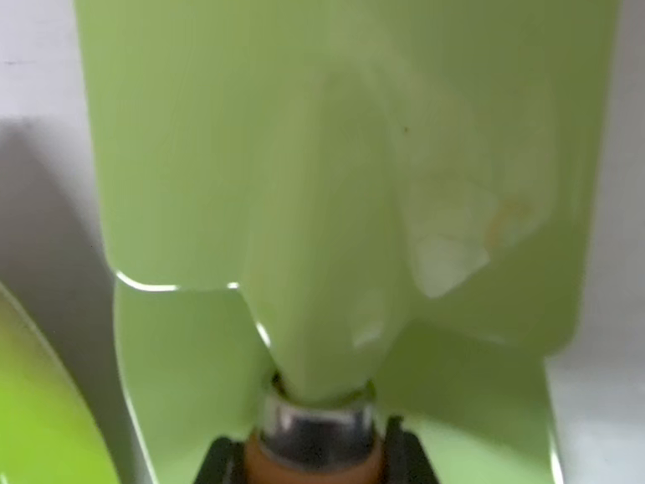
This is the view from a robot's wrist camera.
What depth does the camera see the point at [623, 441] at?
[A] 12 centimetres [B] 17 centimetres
A
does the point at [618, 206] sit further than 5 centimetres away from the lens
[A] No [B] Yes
B
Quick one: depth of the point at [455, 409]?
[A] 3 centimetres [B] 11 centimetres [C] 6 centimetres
B
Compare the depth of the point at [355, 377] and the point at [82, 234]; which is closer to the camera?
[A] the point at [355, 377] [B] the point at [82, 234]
A
